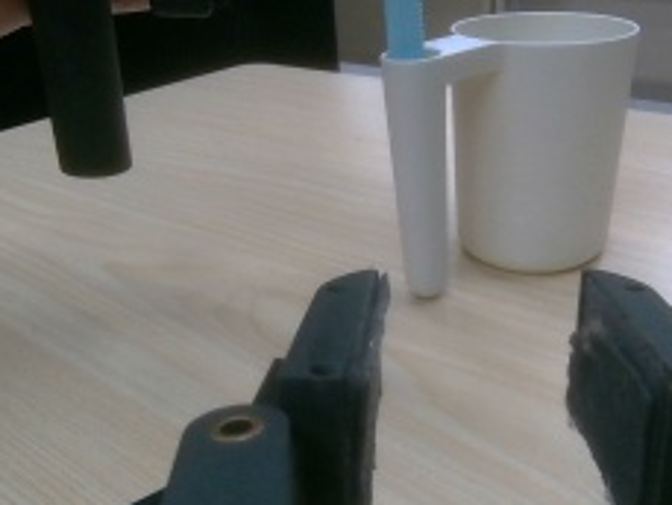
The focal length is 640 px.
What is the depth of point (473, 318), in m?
0.26
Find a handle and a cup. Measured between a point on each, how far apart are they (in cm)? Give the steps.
Handle: pixel (462, 57), depth ≈ 22.0 cm
Cup: pixel (538, 66), depth ≈ 22.9 cm
Offset across the image ≈ 2.8 cm
Depth offset = 22.9 − 22.0 = 0.9 cm
Total distance = √(offset across the image² + depth offset²) = √(2.8² + 0.9²) = 2.9 cm
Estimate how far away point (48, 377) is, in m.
0.23
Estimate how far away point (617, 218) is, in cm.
32.8
